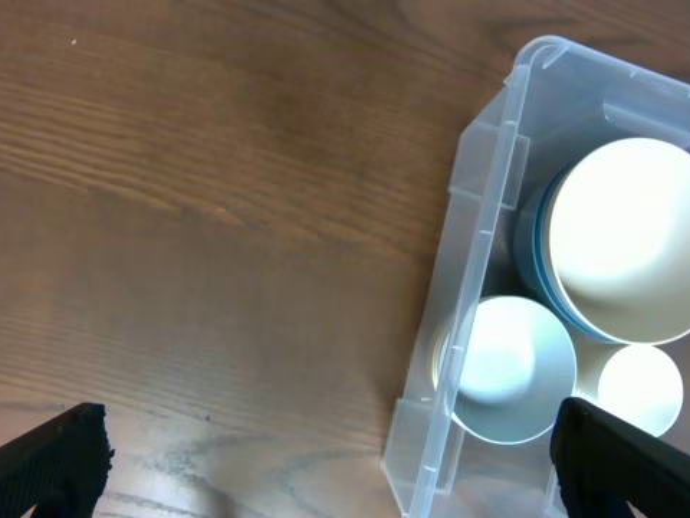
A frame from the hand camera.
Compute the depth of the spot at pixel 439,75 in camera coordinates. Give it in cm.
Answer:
47.8 cm, roughly.
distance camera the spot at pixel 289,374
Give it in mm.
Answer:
That's 426 mm.
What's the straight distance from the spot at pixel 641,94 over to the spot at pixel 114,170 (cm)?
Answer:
Close to 44.0 cm.
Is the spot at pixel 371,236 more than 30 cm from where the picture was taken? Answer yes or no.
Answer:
yes
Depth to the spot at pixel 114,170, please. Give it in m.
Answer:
Roughly 0.401 m from the viewpoint.
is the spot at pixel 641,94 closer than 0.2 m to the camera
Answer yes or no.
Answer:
no
